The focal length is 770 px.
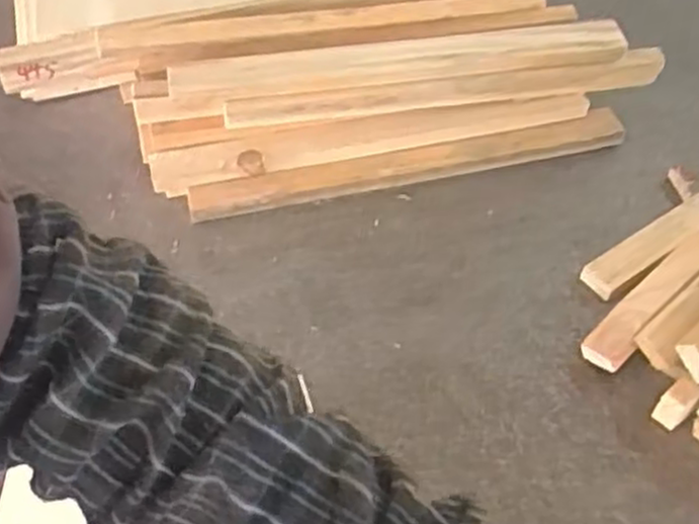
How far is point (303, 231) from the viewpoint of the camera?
73.7cm

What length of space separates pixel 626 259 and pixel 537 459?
0.208 metres

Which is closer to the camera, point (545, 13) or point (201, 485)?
point (201, 485)

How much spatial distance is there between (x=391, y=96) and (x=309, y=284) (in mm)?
199

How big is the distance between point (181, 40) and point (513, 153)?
0.345m

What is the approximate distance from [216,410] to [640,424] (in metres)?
0.448

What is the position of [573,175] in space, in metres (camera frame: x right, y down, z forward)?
(0.226, -0.087, 0.790)

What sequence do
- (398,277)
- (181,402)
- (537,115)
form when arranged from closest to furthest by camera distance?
(181,402) < (398,277) < (537,115)

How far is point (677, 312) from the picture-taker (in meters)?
0.630

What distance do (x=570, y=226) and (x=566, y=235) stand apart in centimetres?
1.5

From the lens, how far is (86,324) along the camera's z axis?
10.72 inches

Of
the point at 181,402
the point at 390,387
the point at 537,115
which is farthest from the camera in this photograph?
the point at 537,115

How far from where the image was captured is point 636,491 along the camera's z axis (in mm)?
591

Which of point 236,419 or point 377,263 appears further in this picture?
point 377,263

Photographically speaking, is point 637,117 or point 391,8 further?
point 637,117

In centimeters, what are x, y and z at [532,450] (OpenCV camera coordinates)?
(14.2, 14.7, 60.7)

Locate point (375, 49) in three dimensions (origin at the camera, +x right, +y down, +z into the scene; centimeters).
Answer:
(2.5, -20.1, 73.0)

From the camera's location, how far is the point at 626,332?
637 millimetres

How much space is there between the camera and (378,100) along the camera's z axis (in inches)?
29.04

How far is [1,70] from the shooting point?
712 millimetres

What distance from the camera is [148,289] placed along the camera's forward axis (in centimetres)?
29.6

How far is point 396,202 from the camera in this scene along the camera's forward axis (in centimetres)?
75.2

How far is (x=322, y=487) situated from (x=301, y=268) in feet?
1.409
